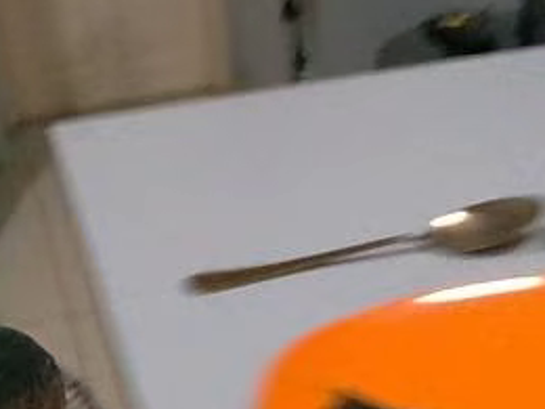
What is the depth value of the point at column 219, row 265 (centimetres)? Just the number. 46
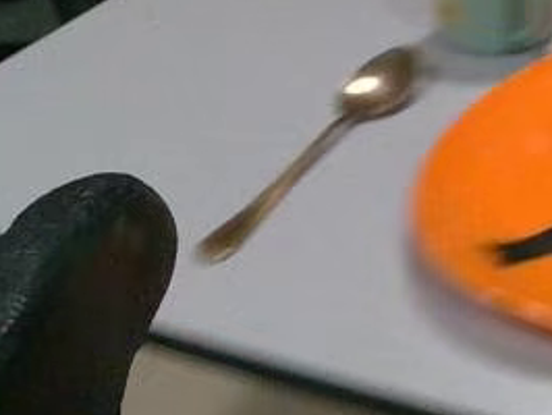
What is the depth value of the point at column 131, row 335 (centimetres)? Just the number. 9
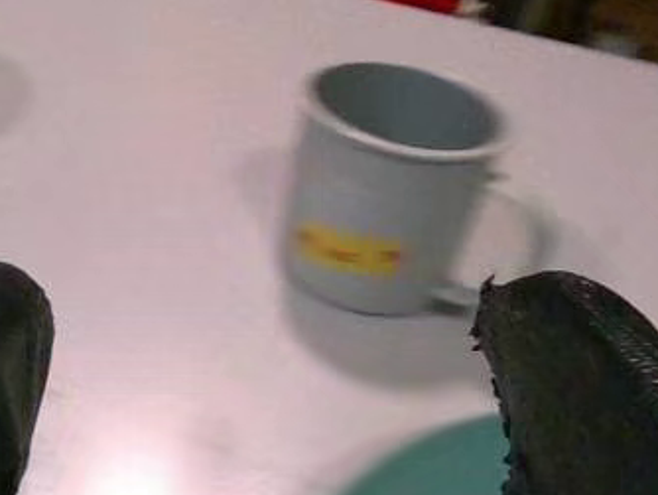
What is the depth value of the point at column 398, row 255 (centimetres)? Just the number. 31
